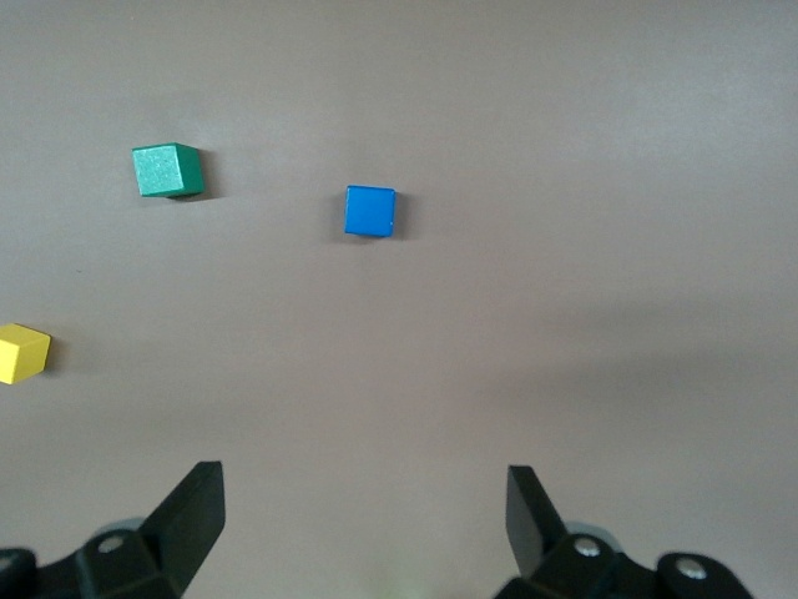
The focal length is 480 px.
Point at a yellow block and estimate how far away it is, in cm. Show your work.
Location: (23, 346)
Edge pixels: (25, 327), (25, 377)
Span in the image = 377 - 327 = 50 px
Real span ≈ 5.9 cm
Distance = focal length × real span / span in the image = 480 × 5.9 / 50 = 56.6 cm
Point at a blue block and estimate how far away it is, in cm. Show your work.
Location: (369, 205)
Edge pixels: (345, 209), (392, 213)
Span in the image = √((392 - 345)² + (213 - 209)²) = 47 px
Real span ≈ 4.9 cm
Distance = focal length × real span / span in the image = 480 × 4.9 / 47 = 50.0 cm
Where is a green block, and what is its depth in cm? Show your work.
Location: (167, 167)
Edge pixels: (136, 175), (200, 166)
Span in the image = √((200 - 136)² + (175 - 166)²) = 65 px
Real span ≈ 6.5 cm
Distance = focal length × real span / span in the image = 480 × 6.5 / 65 = 48.0 cm
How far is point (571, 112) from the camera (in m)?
0.525
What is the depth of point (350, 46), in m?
0.519
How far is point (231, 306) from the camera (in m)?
0.574
